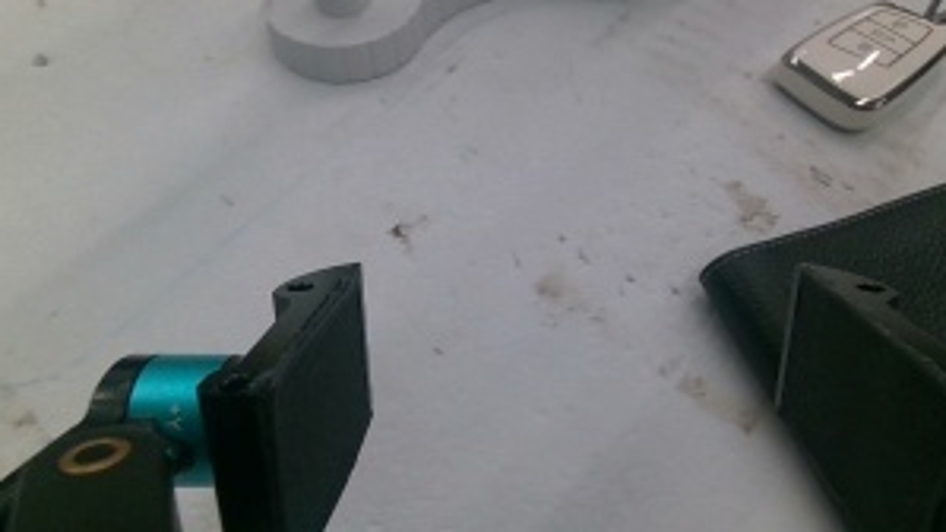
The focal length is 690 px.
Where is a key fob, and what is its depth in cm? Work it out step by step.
Location: (852, 68)
Opposite edges: (832, 22), (904, 94)
Size in pixels = sqrt((904 - 832)^2 + (94 - 22)^2) = 102 px
True size ≈ 3.8 cm
Depth = focal length * true size / size in pixels = 690 * 3.8 / 102 = 25.7 cm
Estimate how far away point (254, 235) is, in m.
0.215
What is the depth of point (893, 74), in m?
0.242
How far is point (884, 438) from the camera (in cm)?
8.4
